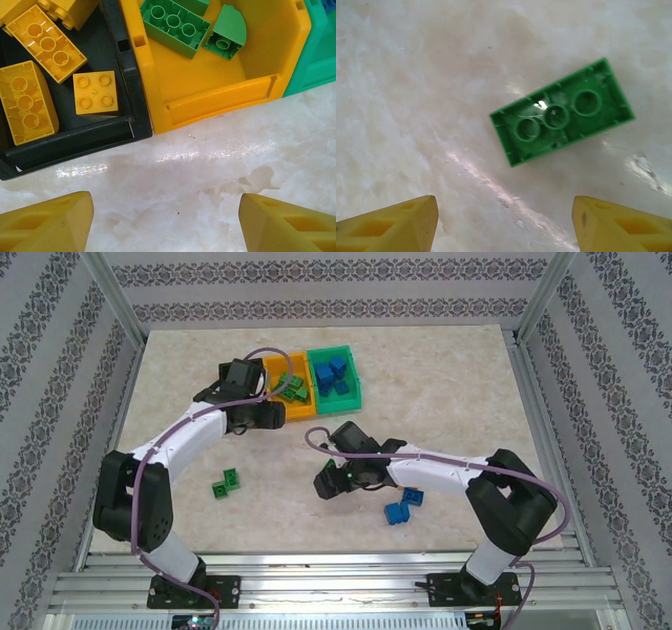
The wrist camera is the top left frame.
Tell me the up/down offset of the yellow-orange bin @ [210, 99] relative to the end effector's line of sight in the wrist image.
up 2.0 centimetres

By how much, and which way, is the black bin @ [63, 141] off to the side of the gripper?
left 7.5 centimetres

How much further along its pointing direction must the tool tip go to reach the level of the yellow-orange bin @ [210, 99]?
8.8 centimetres

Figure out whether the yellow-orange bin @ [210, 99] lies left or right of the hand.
right

